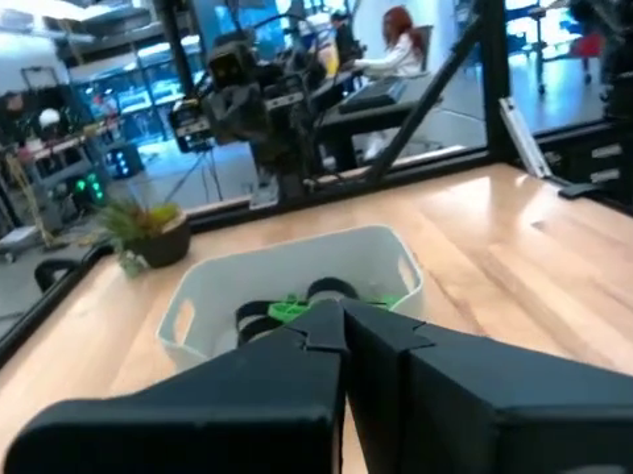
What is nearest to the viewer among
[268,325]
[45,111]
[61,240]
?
[268,325]

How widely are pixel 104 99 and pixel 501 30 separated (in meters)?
4.58

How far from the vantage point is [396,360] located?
0.07m

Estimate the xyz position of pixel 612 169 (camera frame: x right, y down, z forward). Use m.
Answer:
(0.513, -0.118, 0.764)

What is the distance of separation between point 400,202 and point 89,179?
4.53m

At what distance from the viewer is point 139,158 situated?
4504mm

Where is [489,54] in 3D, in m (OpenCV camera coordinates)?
(0.273, -0.288, 0.688)

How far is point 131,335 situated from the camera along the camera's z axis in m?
0.47

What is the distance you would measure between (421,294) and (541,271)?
0.19 m

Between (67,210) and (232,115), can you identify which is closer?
(232,115)

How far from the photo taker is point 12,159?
3.73 metres

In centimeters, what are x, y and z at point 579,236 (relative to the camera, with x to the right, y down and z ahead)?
(27.9, -0.1, 46.6)

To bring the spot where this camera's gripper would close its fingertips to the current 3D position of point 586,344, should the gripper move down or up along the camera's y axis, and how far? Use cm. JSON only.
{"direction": "down", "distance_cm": 5.9}

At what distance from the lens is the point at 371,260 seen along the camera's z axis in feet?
1.35

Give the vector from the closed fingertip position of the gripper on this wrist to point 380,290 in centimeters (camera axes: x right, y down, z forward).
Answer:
(5.7, 3.1, 30.7)

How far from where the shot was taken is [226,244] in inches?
26.49

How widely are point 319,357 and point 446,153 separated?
0.79 m

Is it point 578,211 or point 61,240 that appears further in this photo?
point 61,240

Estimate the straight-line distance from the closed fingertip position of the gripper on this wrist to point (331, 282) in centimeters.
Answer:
30.2

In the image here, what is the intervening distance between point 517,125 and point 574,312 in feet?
1.40

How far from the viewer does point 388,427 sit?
0.06 m

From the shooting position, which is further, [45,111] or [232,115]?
[45,111]

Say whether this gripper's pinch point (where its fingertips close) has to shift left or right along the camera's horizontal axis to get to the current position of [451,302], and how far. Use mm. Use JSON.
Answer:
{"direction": "right", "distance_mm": 122}

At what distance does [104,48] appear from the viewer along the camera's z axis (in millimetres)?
4502

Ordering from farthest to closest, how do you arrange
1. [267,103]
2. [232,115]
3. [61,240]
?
[61,240], [267,103], [232,115]

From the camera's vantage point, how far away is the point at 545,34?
4.21 meters

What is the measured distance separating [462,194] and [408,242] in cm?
16.9
